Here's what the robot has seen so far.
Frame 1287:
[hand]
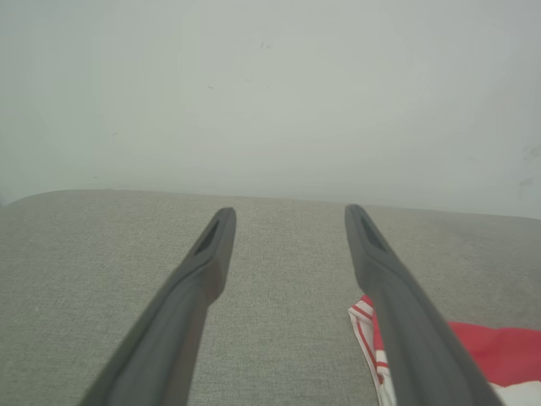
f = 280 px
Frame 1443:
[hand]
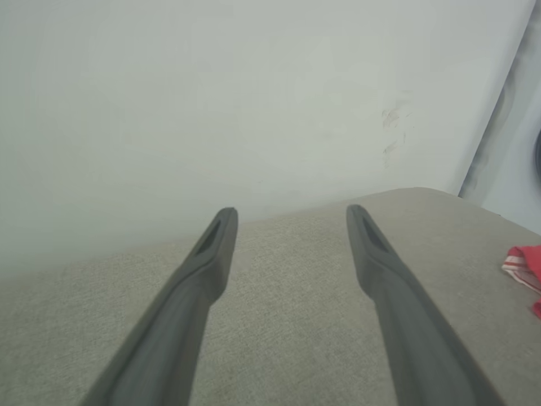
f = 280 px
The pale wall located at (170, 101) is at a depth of 43.1 centimeters.
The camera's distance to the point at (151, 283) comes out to 27.9 centimeters.
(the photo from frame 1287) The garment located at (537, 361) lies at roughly 24.4 centimeters from the camera.
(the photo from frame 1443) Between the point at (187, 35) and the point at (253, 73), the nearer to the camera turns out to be the point at (187, 35).
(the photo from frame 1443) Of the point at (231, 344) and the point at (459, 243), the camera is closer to the point at (231, 344).
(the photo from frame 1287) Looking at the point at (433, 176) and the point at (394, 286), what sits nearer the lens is the point at (394, 286).
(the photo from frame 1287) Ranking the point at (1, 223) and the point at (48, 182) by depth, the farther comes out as the point at (48, 182).
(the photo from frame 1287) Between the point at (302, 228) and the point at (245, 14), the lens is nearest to the point at (302, 228).
